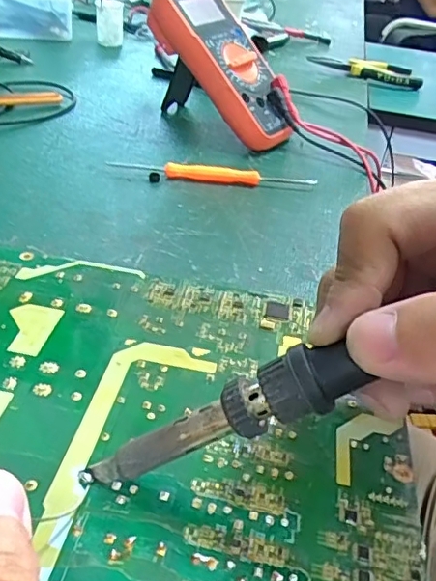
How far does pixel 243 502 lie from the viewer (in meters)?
0.197

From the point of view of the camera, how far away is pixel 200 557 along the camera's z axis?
180 mm

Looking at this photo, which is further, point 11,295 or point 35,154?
point 35,154

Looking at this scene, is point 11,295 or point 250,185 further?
point 250,185

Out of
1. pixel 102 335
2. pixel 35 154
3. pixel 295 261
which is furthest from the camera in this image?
pixel 35 154

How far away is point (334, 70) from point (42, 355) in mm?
647

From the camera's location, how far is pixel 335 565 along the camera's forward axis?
183 millimetres

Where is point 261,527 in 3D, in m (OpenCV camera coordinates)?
(0.015, 0.081, 0.190)

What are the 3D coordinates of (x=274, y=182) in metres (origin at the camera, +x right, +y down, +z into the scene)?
(0.048, -0.092, 0.471)

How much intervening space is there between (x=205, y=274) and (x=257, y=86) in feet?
0.802

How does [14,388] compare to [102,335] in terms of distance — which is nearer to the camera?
[14,388]

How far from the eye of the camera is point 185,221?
1.348 feet

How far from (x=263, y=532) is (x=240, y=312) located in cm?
11.5

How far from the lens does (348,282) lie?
0.168 metres

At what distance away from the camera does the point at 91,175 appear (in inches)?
17.96

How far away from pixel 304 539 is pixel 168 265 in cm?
21.4

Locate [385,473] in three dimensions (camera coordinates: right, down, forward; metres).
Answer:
(0.064, 0.070, 0.213)

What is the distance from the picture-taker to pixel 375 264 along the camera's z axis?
0.539 ft

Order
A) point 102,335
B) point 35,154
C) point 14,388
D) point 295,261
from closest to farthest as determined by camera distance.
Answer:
point 14,388
point 102,335
point 295,261
point 35,154

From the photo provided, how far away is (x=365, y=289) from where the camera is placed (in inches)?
6.48

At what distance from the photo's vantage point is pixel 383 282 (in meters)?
0.166

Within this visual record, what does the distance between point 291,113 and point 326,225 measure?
0.514 ft

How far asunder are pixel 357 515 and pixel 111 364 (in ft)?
0.382
